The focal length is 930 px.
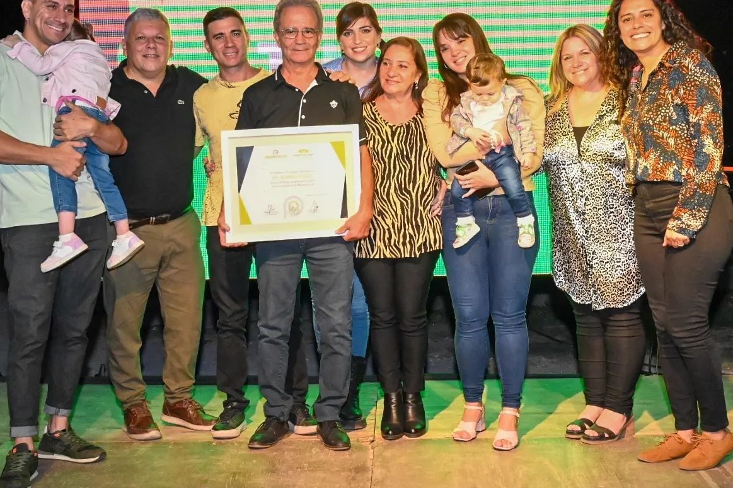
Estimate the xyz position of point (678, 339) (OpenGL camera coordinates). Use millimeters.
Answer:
(1203, -367, -3614)

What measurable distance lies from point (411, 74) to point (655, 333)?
104 inches

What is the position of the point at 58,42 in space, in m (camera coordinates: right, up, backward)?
(-1.23, 0.80, -3.66)

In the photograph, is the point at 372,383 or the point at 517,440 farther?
the point at 372,383

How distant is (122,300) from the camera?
4126 millimetres

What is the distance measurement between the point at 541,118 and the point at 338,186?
890mm

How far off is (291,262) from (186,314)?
2.14ft

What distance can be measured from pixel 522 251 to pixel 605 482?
37.7 inches

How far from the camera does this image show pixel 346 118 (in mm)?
3886

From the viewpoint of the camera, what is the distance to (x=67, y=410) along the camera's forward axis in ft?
12.7

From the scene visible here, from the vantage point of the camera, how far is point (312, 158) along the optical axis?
3.83 m

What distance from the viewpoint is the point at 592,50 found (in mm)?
3862

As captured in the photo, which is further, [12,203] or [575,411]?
[575,411]

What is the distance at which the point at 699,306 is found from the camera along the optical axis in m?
3.57

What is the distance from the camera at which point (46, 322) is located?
3649 mm

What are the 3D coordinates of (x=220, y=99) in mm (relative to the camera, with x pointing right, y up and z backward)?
(-651, 643, -4109)

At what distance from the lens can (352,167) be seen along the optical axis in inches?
151

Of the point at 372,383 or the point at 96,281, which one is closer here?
the point at 96,281

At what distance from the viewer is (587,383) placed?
416 centimetres

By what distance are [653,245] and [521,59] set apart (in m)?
1.89

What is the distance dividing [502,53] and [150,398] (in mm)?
2679
